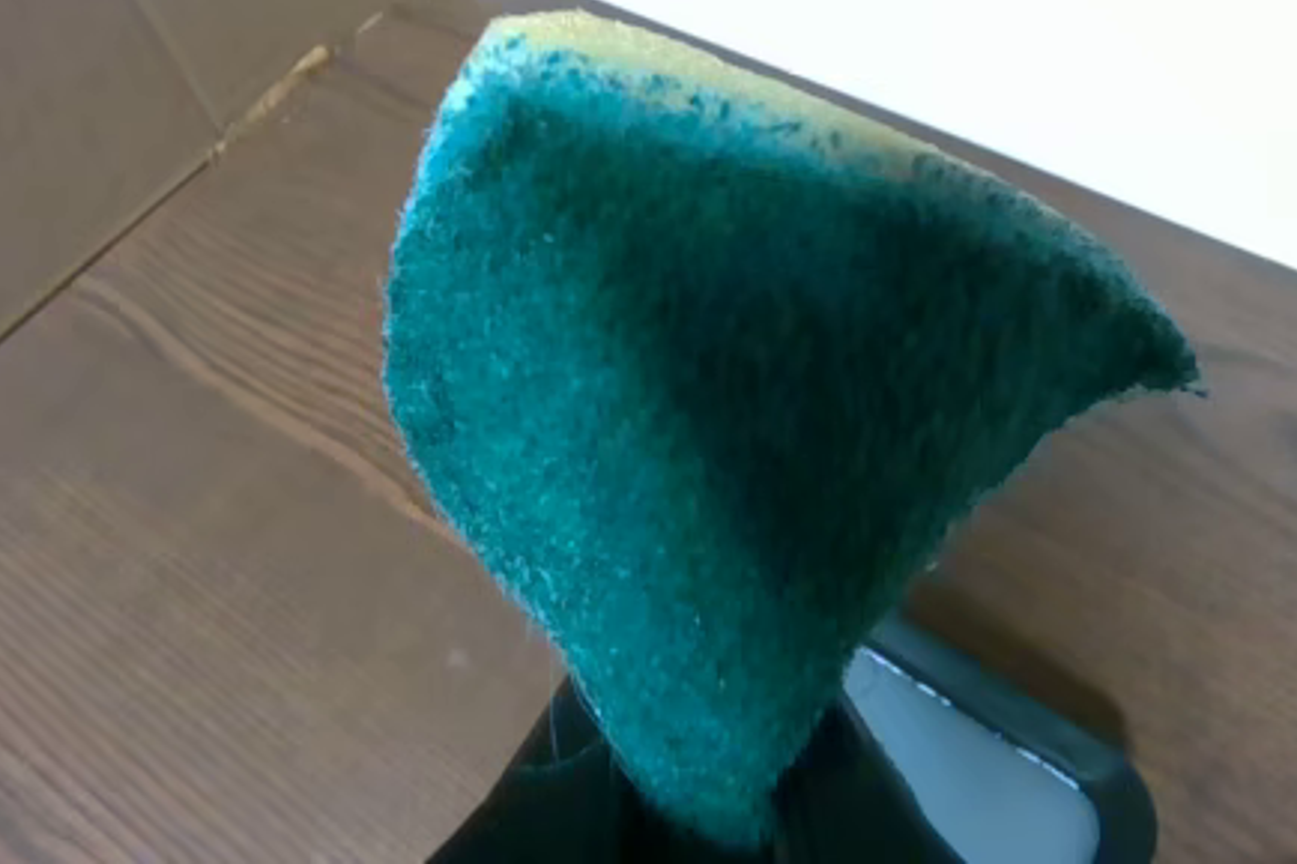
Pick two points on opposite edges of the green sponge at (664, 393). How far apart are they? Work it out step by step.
Physical size ≈ 4.3 cm
Opposite edges: (496, 573), (905, 137)
Size in pixels = √((905 - 496)² + (573 - 137)²) = 598 px
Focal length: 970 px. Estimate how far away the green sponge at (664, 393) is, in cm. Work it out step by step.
Depth = focal length × physical size / size in pixels = 970 × 4.3 / 598 = 7.0 cm
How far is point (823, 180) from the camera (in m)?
0.065
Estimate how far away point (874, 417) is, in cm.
6.6
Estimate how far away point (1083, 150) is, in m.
0.534
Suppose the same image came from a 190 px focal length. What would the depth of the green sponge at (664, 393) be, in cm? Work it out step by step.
Depth = focal length × physical size / size in pixels = 190 × 4.3 / 598 = 1.4 cm
